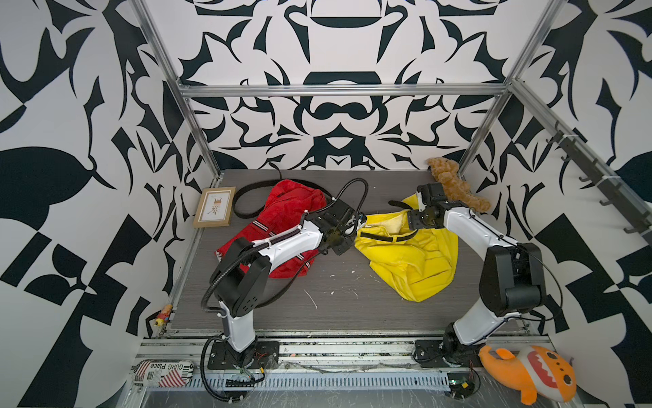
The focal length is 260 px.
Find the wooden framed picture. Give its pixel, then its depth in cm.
(215, 206), 108.0 cm
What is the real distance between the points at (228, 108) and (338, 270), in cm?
75.1
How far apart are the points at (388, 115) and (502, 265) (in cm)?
74.3
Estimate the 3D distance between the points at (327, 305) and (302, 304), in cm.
8.1
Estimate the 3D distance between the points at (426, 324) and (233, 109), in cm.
103.5
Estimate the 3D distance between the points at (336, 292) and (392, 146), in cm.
68.3
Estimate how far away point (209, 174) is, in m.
1.237
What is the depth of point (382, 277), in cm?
89.5
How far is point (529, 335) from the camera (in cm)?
83.9
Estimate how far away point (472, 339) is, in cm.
61.3
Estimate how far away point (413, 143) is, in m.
1.155
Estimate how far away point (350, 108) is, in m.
1.019
